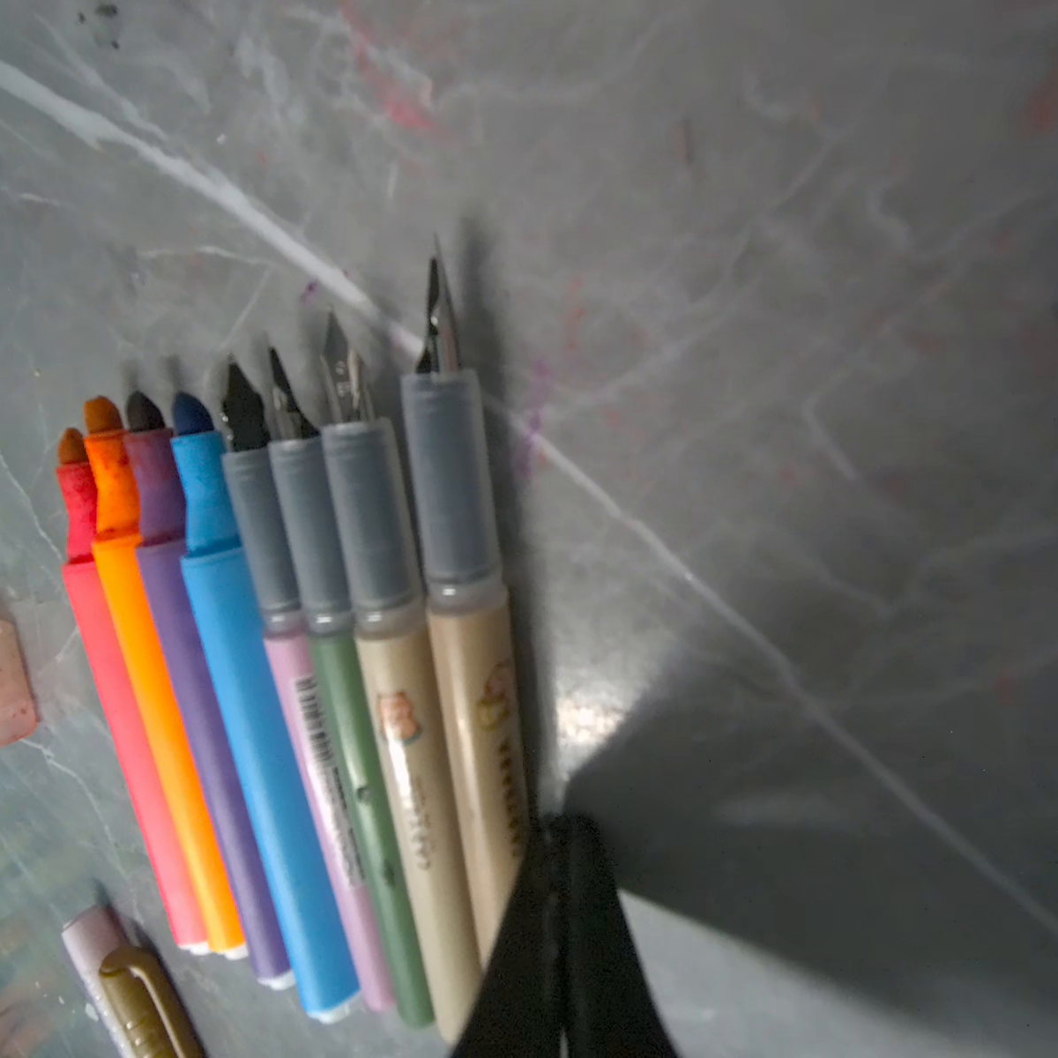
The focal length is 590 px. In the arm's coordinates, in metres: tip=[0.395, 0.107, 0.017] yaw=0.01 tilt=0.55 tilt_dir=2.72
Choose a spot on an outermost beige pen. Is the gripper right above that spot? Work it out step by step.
Outermost beige pen: pixel (480, 716)
Going straight down, the gripper lands at: (563, 837)
Error right in the image ≈ -0.009 m
Error up in the image ≈ 0.024 m
Image right, in the arm's axes = (cos(yaw), sin(yaw)) = (cos(0.01), sin(0.01)) = (1.000, 0.010)
Image up, in the arm's axes = (-sin(yaw), cos(yaw)) = (-0.010, 1.000)
Move = error right × image right + error up × image up = -0.009 × (1.000, 0.010) + 0.024 × (-0.010, 1.000) = (-0.009, 0.024) m
New position = tip + move = (0.395, 0.107) + (-0.009, 0.024) = (0.386, 0.131) m
Distance to move = √((-0.009)² + 0.024²) = 0.026 m
Lined up (within 0.02 m)? 0.026 ≥ 0.02, so no
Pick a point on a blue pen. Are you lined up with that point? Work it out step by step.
Blue pen: pixel (264, 716)
Going straight down, the gripper lands at: (563, 837)
Error right in the image ≈ -0.055 m
Error up in the image ≈ 0.012 m
Image right, in the arm's axes = (cos(yaw), sin(yaw)) = (cos(0.01), sin(0.01)) = (1.000, 0.010)
Image up, in the arm's axes = (-sin(yaw), cos(yaw)) = (-0.010, 1.000)
Move = error right × image right + error up × image up = -0.055 × (1.000, 0.010) + 0.012 × (-0.010, 1.000) = (-0.055, 0.011) m
New position = tip + move = (0.395, 0.107) + (-0.055, 0.011) = (0.340, 0.118) m
Distance to move = √((-0.055)² + 0.011²) = 0.056 m
Lined up (within 0.02 m)? 0.056 ≥ 0.02, so no
